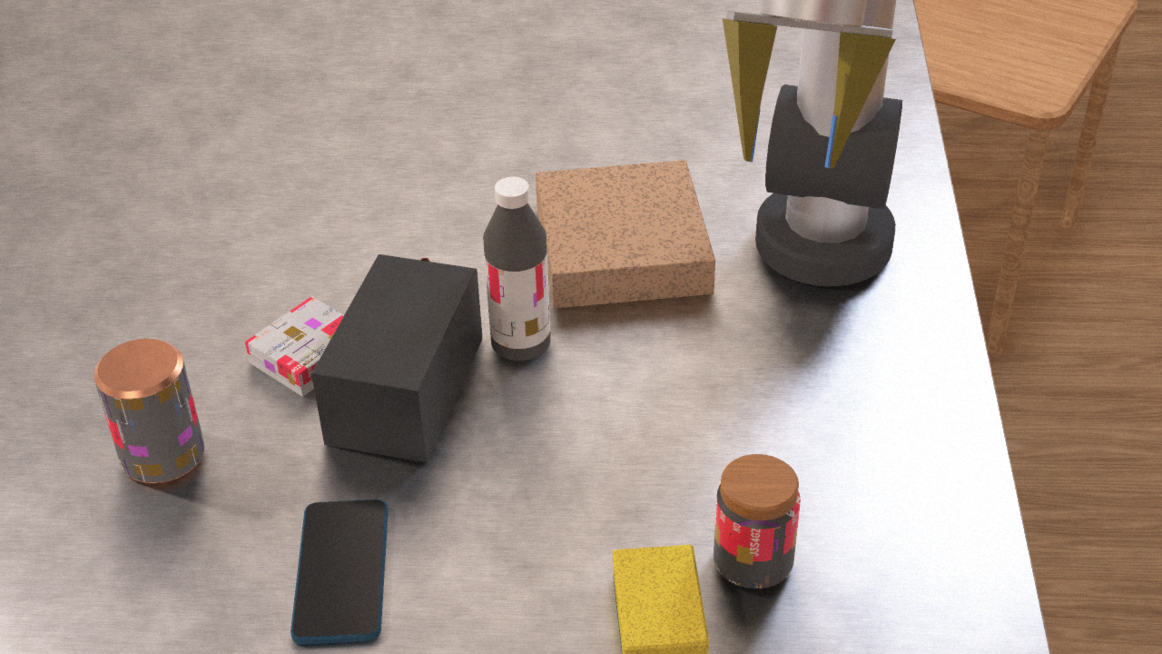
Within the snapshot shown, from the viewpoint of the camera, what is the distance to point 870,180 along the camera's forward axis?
1.457 m

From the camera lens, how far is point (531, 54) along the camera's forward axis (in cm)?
187.9

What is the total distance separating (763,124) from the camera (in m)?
1.754

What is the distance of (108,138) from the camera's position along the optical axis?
1759mm

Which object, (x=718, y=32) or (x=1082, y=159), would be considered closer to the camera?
(x=718, y=32)

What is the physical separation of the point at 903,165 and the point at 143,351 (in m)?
0.836

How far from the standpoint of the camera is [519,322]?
4.699 feet

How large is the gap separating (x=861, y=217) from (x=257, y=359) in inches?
23.63

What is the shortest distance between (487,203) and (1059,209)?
149.4cm

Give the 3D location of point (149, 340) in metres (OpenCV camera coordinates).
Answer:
(-0.370, 0.011, 1.329)

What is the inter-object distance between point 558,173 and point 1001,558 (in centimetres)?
61.4

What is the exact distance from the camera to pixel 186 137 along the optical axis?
175.7 cm

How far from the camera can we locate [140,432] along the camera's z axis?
130.7 cm

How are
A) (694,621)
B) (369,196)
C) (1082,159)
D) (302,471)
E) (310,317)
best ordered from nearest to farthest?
(694,621) → (302,471) → (310,317) → (369,196) → (1082,159)

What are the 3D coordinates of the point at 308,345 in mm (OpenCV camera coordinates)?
(-254, 17, 1442)

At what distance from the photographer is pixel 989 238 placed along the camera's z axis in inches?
107.59

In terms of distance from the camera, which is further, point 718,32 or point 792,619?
point 718,32
